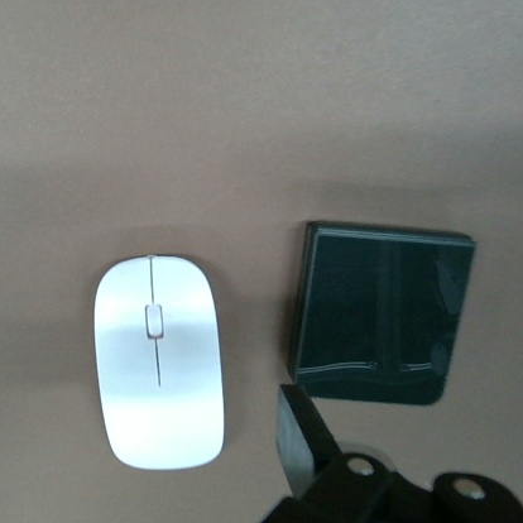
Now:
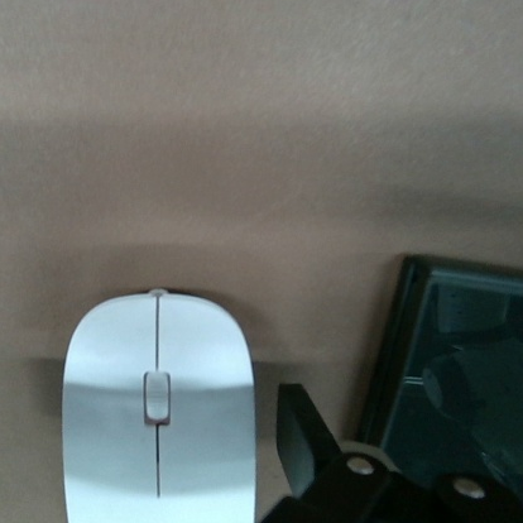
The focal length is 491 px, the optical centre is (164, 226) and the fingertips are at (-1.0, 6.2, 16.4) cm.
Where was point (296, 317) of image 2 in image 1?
[241, 268]
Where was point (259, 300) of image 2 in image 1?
[216, 257]
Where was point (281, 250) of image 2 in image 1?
[228, 224]
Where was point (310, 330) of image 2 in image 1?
[251, 276]
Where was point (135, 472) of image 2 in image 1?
[143, 371]
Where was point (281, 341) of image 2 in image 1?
[232, 284]
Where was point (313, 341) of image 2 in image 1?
[254, 284]
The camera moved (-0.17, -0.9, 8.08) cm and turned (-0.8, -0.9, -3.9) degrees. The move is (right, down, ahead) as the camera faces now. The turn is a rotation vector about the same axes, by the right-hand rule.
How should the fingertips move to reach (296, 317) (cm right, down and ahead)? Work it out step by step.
Same point in image 1: (241, 268)
Lens distortion: small
Corrected for the turn = (241, 268) rotated by (0.8, 0.9, 3.9) degrees = (246, 267)
Disparity in x = 246 − 296 = -50 px
Pixels from centre = 246 − 164 = 82 px
Depth = (focal length × move right − pixels from centre × move ahead) ÷ disparity = (491 × (-0.17) − 82 × 8.08) ÷ (-50) = (-83.47 − 662.56) ÷ (-50) = -746.03 ÷ (-50) = 14.9 cm
Right of the camera = (x − centre x) × depth ÷ focal length = (296 − 164) × 14.9 ÷ 491 = 4.0 cm
Down from the camera = (y − centre y) × depth ÷ focal length = (317 − 226) × 14.9 ÷ 491 = 2.8 cm
Offset = (right, down, depth) − fingertips = (4.0, 2.8, 14.9) − (-1.0, 6.2, 16.4) = (5.0, -3.4, -1.5) cm
Would closing now pinch that exact spot? no
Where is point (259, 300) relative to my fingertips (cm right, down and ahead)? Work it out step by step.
Same point in image 1: (216, 257)
Lens distortion: small
Corrected for the turn = (216, 257) rotated by (0.8, 0.9, 3.9) degrees = (222, 254)
Disparity in y = 254 − 300 = -46 px
Pixels from centre = 254 − 226 = 28 px
Depth = (focal length × move down − pixels from centre × move ahead) ÷ disparity = (491 × (-0.9) − 28 × 8.08) ÷ (-46) = (-441.9 − 226.24) ÷ (-46) = -668.14 ÷ (-46) = 14.5 cm
Right of the camera = (x − centre x) × depth ÷ focal length = (259 − 164) × 14.5 ÷ 491 = 2.8 cm
Down from the camera = (y − centre y) × depth ÷ focal length = (300 − 226) × 14.5 ÷ 491 = 2.2 cm
Offset = (right, down, depth) − fingertips = (2.8, 2.2, 14.5) − (-1.0, 6.2, 16.4) = (3.8, -4.0, -1.9) cm
Would closing now pinch that exact spot? no
